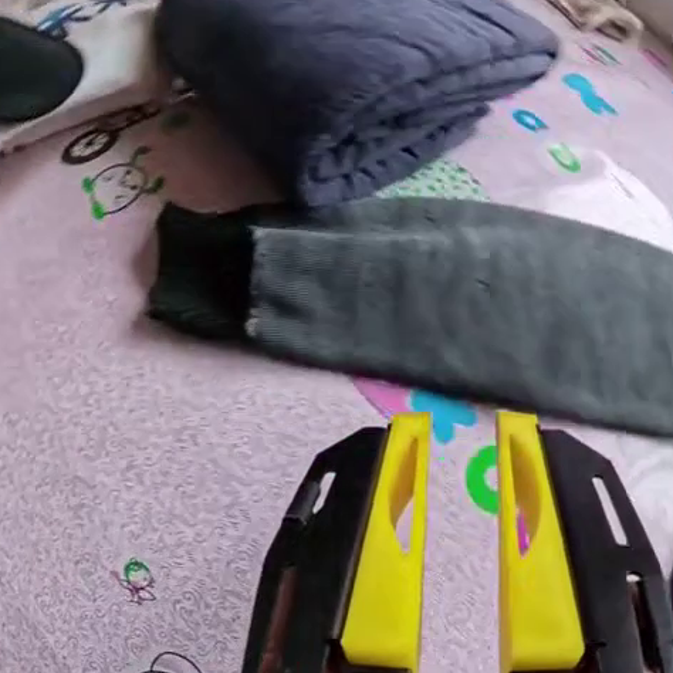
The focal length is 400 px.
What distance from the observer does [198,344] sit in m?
0.304

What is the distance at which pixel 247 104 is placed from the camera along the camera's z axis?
12.63 inches

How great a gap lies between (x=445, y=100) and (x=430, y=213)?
0.380 ft

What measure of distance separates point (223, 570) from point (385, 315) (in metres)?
0.224

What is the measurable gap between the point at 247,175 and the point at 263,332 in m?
0.174

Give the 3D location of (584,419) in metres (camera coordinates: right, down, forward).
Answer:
(0.224, 0.070, 0.307)

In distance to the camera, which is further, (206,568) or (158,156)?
(158,156)

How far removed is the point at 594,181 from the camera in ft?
1.451

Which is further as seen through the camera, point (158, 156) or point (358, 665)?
point (158, 156)

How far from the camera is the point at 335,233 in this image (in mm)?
331

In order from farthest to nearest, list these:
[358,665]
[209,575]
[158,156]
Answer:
1. [158,156]
2. [209,575]
3. [358,665]

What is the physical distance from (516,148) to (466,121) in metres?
0.078

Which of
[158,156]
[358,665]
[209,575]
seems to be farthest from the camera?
[158,156]

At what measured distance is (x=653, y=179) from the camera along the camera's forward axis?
489 mm

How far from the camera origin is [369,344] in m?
0.313

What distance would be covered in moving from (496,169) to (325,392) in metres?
0.318

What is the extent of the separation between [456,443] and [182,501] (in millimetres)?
208

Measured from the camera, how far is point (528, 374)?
0.315 metres

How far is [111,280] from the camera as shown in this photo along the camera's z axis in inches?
12.53

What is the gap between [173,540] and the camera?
246 mm

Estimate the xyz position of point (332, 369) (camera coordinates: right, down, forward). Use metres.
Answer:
(-0.003, 0.025, 0.309)

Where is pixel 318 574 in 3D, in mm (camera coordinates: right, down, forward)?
(-6, 46, 70)
